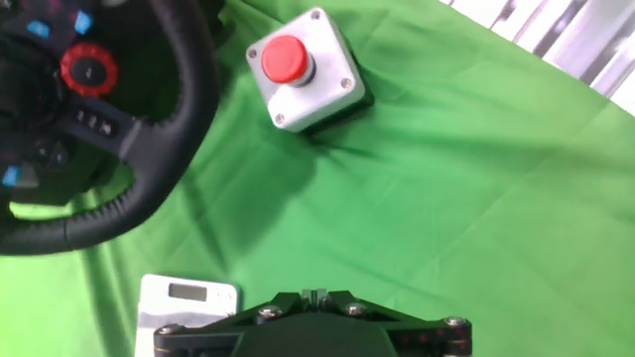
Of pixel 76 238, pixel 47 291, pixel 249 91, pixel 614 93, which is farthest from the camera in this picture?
pixel 47 291

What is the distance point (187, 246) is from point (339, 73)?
0.234 metres

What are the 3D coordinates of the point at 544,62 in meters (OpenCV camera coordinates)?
(0.170, -0.085, 0.342)

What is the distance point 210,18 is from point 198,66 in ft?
0.364

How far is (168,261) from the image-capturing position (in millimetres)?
446

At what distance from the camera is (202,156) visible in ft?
1.438

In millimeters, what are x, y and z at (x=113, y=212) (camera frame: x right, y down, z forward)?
(-166, 31, 360)

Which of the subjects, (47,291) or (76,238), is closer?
(76,238)

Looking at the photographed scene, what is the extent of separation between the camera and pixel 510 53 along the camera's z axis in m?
0.350

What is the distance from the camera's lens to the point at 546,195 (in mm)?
338

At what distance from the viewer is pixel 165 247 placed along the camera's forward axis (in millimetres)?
448

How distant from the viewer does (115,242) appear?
466 millimetres

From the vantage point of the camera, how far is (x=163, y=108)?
422mm

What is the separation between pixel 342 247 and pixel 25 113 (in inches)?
10.25

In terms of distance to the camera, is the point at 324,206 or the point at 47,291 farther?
the point at 47,291

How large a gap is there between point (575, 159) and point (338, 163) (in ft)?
0.598

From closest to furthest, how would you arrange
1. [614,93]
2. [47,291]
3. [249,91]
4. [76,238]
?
[614,93]
[76,238]
[249,91]
[47,291]

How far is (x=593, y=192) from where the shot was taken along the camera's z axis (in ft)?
1.075

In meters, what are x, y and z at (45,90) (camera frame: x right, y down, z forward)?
(-0.191, -0.058, 0.312)

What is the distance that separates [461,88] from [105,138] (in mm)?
278

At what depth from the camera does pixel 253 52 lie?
354 millimetres

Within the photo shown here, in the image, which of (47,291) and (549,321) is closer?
(549,321)

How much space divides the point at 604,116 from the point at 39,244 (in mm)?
442
